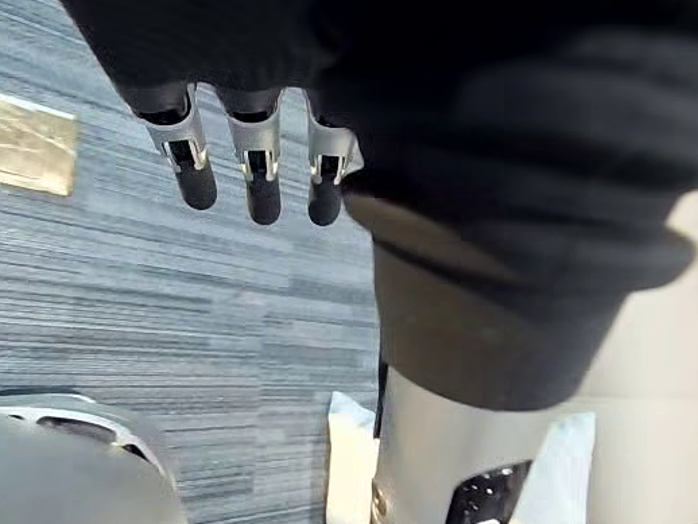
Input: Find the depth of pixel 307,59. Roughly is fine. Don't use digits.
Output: seven centimetres
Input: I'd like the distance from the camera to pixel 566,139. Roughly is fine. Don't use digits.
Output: five centimetres
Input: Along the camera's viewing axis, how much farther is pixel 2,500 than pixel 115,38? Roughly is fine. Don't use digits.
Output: nine centimetres
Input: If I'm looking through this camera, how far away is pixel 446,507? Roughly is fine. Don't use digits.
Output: seven centimetres
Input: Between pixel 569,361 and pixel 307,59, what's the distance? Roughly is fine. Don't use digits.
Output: six centimetres
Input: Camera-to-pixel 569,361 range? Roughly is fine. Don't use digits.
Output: six centimetres
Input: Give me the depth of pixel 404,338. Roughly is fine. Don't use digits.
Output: seven centimetres
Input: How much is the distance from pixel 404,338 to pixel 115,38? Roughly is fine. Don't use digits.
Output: seven centimetres
